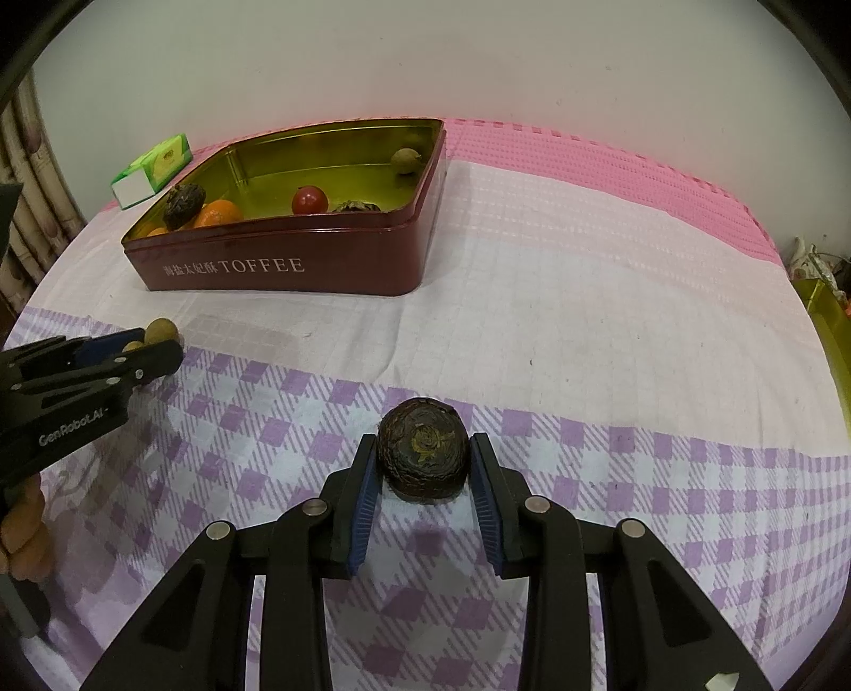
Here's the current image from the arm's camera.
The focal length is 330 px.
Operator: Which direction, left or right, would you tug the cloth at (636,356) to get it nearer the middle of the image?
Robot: left
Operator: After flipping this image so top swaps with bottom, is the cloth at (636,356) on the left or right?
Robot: right
